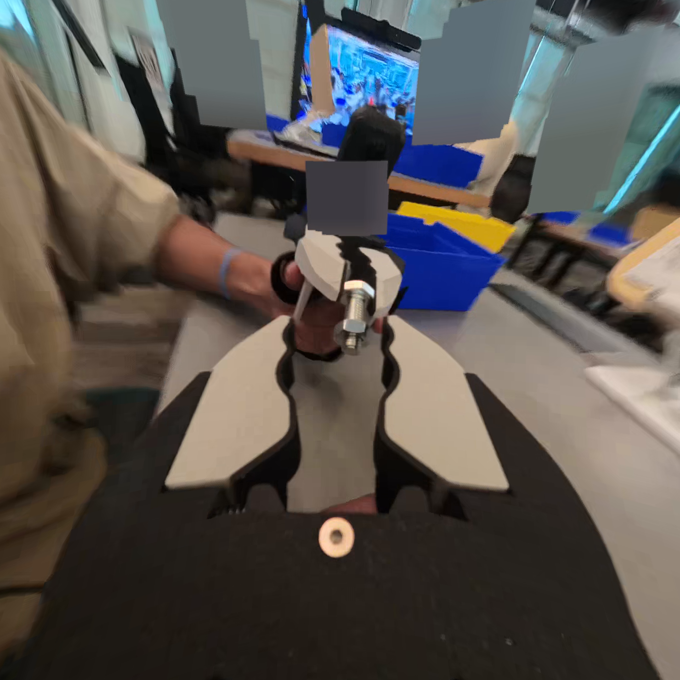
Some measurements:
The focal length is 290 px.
Between the spot at <137, 289> and the spot at <196, 566>, the one lying at greater depth is the spot at <137, 289>.
Between the spot at <291, 417> and the spot at <136, 311>, the one lying at greater depth is the spot at <136, 311>.
Between the spot at <450, 602> and the spot at <48, 171>, the one lying at greater depth is the spot at <48, 171>.
